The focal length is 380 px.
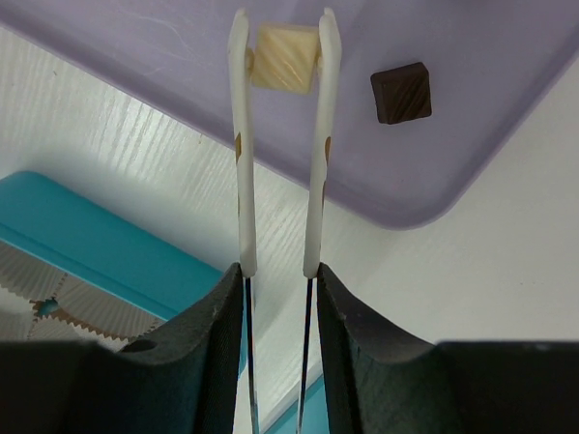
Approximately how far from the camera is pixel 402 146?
0.214m

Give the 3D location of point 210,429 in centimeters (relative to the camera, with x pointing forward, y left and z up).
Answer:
(7.1, 1.5, -4.0)

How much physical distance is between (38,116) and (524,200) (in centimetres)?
29.1

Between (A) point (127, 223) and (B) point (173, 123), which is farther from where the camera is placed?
(A) point (127, 223)

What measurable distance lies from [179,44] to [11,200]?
0.124 meters

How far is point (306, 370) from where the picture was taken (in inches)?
11.68

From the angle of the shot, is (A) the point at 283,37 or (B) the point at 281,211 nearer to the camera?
(A) the point at 283,37

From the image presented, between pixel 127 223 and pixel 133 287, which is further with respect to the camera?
pixel 127 223

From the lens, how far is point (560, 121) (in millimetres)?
206

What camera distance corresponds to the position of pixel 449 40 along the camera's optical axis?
189 mm

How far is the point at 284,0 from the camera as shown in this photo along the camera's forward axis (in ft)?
0.599

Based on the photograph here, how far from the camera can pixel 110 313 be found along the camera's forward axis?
24.0cm

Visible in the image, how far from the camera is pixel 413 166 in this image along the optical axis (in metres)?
0.219

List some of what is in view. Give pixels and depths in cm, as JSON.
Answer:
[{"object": "dark square", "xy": [401, 92], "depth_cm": 18.6}, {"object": "cream square chocolate", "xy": [284, 56], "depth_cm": 13.0}]

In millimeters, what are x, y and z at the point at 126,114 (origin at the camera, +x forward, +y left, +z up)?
(212, 93, 58)

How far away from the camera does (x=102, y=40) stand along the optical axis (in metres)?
0.192

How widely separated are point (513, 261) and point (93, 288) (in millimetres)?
270

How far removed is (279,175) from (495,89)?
0.405ft
